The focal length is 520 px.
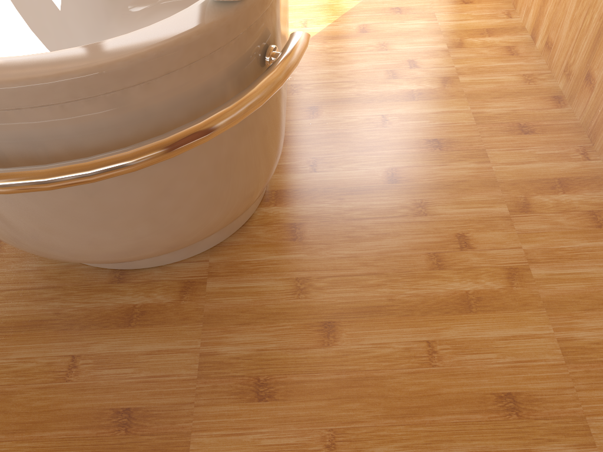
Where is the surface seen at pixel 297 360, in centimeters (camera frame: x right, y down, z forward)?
(-1, 31, 120)

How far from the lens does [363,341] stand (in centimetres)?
123

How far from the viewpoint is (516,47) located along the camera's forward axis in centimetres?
198

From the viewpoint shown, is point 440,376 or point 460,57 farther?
point 460,57

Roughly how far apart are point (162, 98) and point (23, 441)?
0.80 metres

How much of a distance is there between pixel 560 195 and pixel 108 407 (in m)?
1.31

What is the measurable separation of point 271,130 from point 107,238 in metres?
0.42

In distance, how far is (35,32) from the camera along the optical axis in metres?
1.57

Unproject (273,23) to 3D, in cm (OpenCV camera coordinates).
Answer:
(-5, -39, 100)

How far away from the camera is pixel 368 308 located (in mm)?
1284

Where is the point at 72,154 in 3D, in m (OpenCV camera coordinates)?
(-0.38, -0.12, 0.87)

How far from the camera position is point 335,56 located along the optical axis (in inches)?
78.1

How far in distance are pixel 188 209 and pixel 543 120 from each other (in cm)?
124

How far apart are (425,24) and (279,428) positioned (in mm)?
1686

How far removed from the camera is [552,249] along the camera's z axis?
54.3 inches

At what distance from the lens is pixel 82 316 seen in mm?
1295

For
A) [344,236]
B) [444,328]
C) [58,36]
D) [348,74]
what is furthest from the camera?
[348,74]

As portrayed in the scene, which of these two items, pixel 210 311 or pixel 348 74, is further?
pixel 348 74

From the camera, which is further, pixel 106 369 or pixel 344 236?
pixel 344 236

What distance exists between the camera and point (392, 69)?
6.29 ft

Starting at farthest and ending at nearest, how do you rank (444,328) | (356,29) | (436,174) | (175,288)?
(356,29), (436,174), (175,288), (444,328)

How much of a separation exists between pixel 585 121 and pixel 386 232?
795 mm

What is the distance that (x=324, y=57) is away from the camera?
77.9 inches
